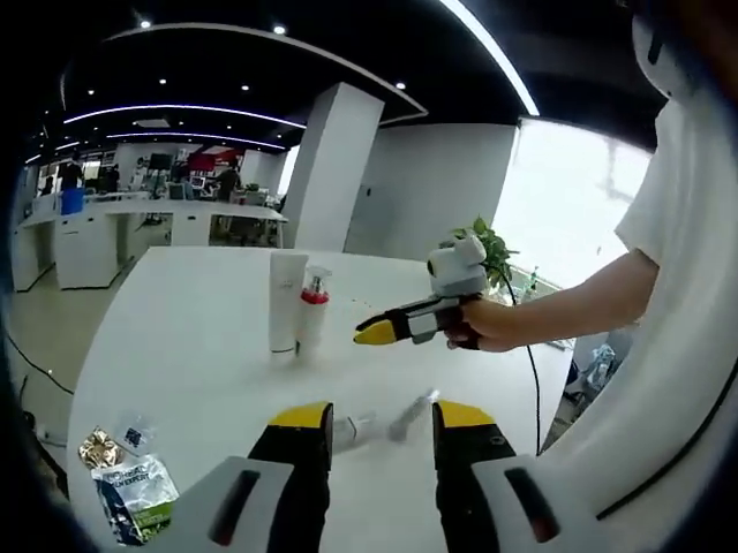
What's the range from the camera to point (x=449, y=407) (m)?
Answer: Point (x=449, y=407) lies at roughly 0.094 m from the camera.
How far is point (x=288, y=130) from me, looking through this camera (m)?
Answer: Relative to the camera, point (x=288, y=130) sits at a depth of 4.655 m.
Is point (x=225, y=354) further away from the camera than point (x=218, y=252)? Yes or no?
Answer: No.
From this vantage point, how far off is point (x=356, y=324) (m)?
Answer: Point (x=356, y=324) has a depth from the camera of 0.581 m.
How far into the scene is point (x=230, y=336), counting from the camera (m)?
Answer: The estimated depth of point (x=230, y=336) from the camera is 0.388 m.
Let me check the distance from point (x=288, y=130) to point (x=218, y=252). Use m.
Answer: Point (x=288, y=130) and point (x=218, y=252) sit about 5.593 m from each other.
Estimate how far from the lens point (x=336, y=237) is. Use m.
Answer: From the viewpoint of this photo, point (x=336, y=237) is 2.918 m away.
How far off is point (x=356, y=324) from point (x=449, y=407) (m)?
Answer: The Euclidean distance from point (x=449, y=407) to point (x=356, y=324) measures 0.495 m.
